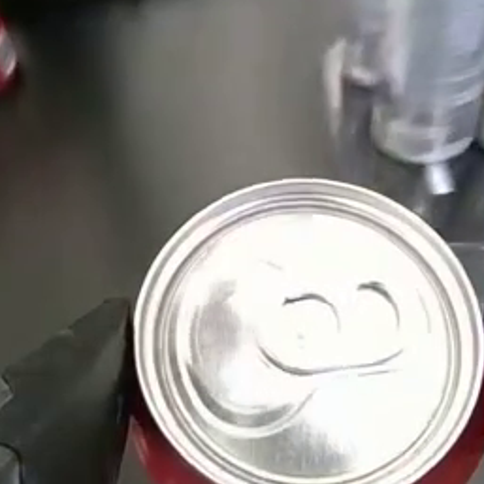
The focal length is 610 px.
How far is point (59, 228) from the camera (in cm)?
35.4
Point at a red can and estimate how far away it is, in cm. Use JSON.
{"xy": [307, 354], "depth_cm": 9.4}
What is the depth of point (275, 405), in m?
0.09
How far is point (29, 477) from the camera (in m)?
0.06
